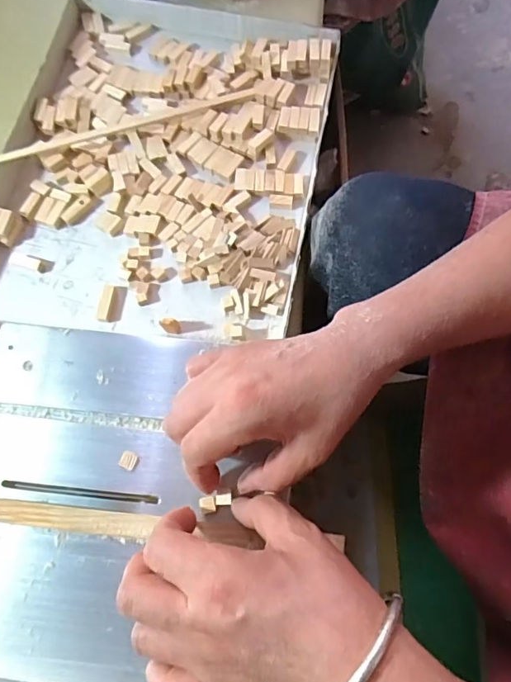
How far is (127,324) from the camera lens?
0.472 metres

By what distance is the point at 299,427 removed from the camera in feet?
0.921

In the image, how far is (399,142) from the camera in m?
1.393

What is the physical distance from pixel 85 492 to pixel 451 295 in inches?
10.71

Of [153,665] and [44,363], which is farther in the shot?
[44,363]

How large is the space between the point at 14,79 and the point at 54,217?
0.198 meters

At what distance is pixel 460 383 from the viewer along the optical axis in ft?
1.246

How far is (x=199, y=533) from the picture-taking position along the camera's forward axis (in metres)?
0.320

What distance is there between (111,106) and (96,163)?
0.071 m

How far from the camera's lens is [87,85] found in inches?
21.70

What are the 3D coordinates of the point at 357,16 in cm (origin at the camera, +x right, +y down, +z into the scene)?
(19.3, -61.0, 91.4)

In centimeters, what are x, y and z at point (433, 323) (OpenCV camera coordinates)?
(10.9, -1.1, 29.3)

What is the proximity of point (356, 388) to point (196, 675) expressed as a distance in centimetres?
17.3

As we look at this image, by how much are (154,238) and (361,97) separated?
1062mm

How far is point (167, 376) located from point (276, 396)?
4.62 inches

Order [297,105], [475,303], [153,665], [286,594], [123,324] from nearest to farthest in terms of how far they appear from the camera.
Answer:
[286,594]
[153,665]
[475,303]
[123,324]
[297,105]

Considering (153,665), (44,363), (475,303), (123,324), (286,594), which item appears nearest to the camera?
(286,594)

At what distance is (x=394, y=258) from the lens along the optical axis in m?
0.376

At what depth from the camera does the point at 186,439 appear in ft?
0.960

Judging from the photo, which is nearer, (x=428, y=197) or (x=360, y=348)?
(x=360, y=348)

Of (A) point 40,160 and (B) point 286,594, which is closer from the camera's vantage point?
(B) point 286,594

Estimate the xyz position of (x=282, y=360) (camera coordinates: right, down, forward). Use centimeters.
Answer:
(1.7, 1.2, 29.2)

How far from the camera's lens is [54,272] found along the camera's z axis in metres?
0.495
